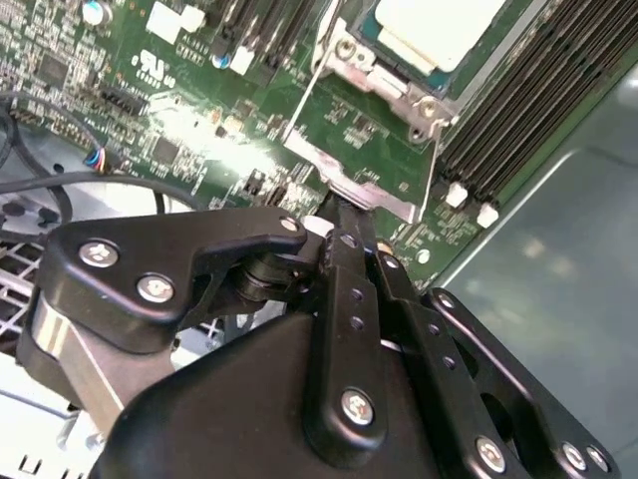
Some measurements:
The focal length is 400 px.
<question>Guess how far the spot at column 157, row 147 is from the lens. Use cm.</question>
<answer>About 19.5 centimetres.</answer>
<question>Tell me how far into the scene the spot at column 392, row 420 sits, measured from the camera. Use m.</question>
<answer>About 0.071 metres.</answer>
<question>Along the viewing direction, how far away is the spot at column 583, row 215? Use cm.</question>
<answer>About 16.6 centimetres.</answer>
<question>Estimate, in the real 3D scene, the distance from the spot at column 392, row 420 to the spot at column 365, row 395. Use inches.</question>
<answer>About 0.4 inches.</answer>
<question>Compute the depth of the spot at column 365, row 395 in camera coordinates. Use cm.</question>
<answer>About 6.5 centimetres.</answer>
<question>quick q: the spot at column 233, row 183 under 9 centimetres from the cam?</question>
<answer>No.</answer>
